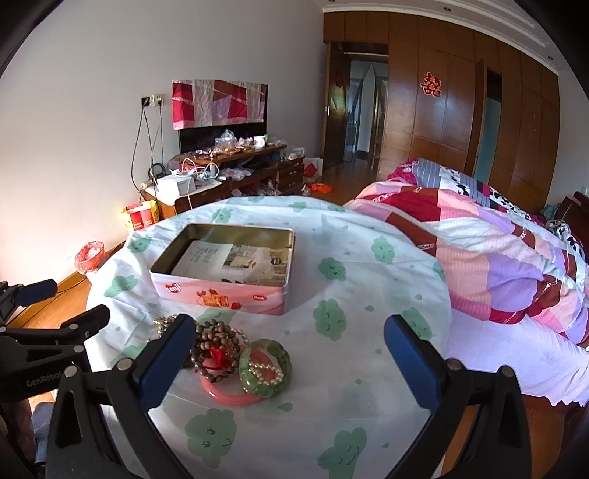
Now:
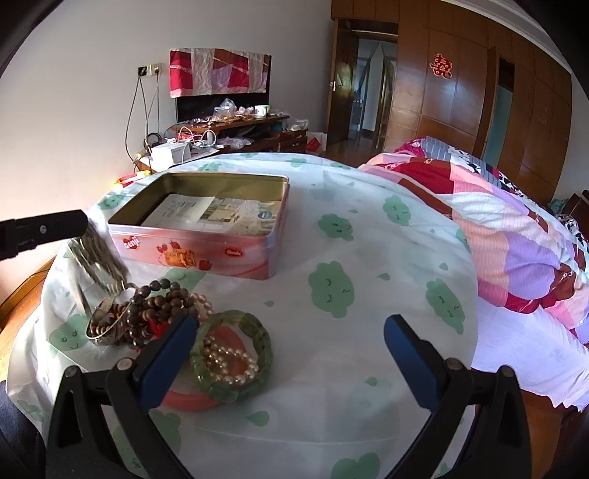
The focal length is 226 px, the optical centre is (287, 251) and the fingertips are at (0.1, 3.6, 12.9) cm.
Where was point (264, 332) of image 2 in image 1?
[285, 352]
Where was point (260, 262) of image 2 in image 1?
[278, 303]
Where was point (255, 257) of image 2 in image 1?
[275, 300]
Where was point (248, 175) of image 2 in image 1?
[261, 228]
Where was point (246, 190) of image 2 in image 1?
[259, 239]
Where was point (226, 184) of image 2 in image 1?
[241, 233]
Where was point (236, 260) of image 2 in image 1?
[260, 302]
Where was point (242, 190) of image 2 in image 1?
[255, 239]
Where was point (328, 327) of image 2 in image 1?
[328, 347]
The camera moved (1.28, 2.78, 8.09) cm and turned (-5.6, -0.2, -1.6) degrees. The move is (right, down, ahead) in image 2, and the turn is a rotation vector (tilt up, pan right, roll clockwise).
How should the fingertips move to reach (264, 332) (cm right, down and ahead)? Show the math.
In image 1: (285, 352)
Lens distortion: too large to triangulate
Depth by eye ~ 15.5 cm
Right of the camera ~ -1.7 cm
Down from the camera ~ 5.9 cm
Offset = (right, down, depth) - fingertips = (-1.7, 5.9, 15.5) - (0.1, 3.6, 12.9) = (-1.8, 2.3, 2.6) cm
Would the fingertips close on that exact spot? no
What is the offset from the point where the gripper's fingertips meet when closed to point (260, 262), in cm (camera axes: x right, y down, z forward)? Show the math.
In image 1: (278, 303)
Lens distortion: small
Corrected for the turn = (278, 303) rotated by (5.6, 0.2, 1.6) degrees = (278, 280)
Shift in x = 278 - 260 = 18 px
Pixels from centre = 278 - 287 = -9 px
Depth = (focal length * move right - pixels from centre * move ahead) / shift = (226 * 1.28 - (-9) * 8.09) / 18 = (289.28 - (-72.81)) / 18 = 362.09 / 18 = 20.1 cm
Right of the camera = (x - centre x) * depth / focal length = (260 - 287) * 20.1 / 226 = -2.4 cm
Down from the camera = (y - centre y) * depth / focal length = (262 - 251) * 20.1 / 226 = 1.0 cm
Offset = (right, down, depth) - fingertips = (-2.4, 1.0, 20.1) - (0.1, 3.6, 12.9) = (-2.5, -2.6, 7.2) cm
Would the fingertips close on that exact spot? no
